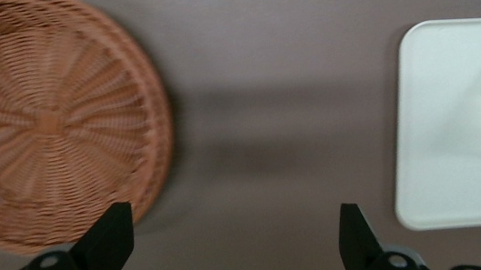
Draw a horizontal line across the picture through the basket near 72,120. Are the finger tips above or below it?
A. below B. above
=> A
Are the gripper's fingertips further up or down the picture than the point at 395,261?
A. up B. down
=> A
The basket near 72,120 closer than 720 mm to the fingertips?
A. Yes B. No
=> A
